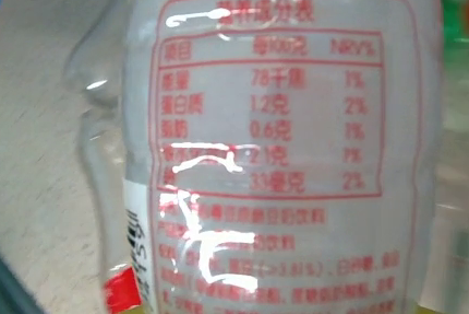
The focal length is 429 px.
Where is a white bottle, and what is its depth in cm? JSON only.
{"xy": [283, 167], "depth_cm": 5.2}
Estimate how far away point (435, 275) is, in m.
0.180
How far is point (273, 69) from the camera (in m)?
0.052
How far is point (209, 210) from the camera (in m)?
0.055
